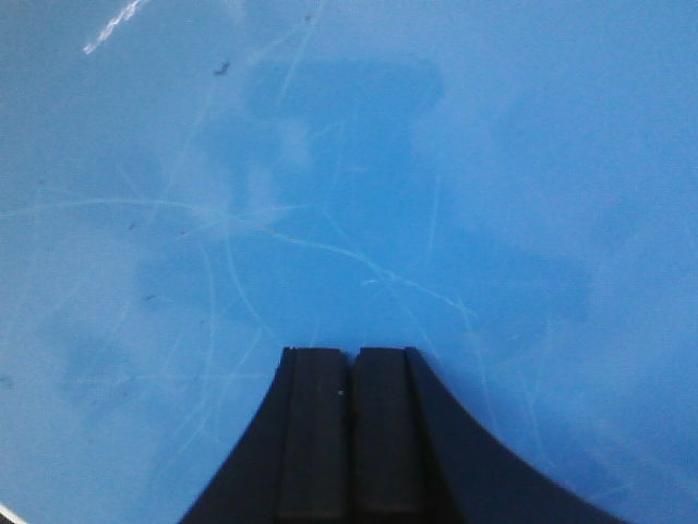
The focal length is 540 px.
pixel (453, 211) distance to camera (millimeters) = 114
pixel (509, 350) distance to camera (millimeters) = 120
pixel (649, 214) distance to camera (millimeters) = 109
